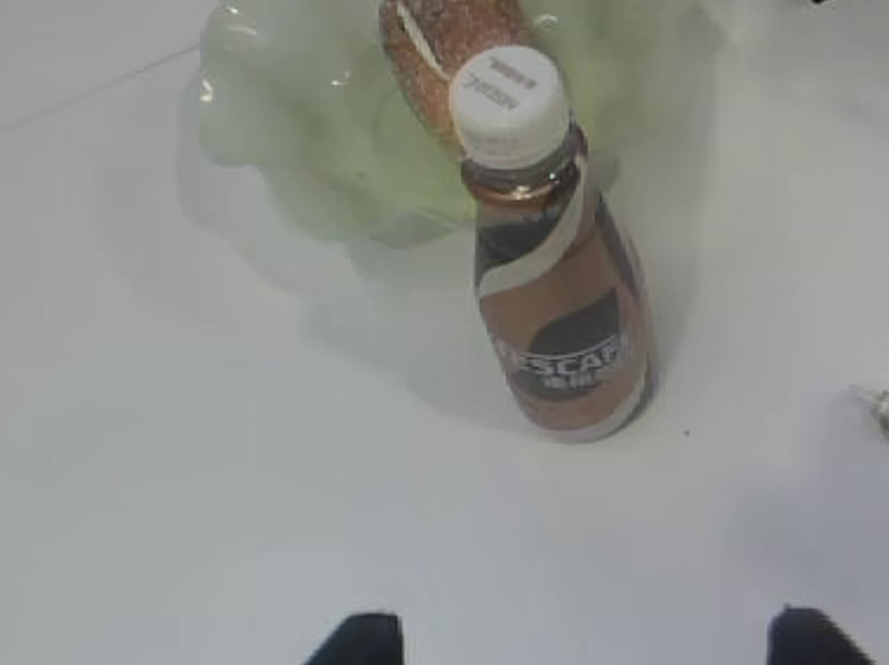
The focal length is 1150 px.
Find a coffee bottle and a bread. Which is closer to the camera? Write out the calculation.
Coffee bottle: pixel (560, 287), depth ≈ 36.0 cm
Bread: pixel (455, 15), depth ≈ 47.5 cm
Comparison: 36.0 < 47.5
Closer to the camera: coffee bottle
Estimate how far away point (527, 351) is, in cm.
38.5
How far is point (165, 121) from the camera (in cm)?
56.7
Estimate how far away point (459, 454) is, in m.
0.45
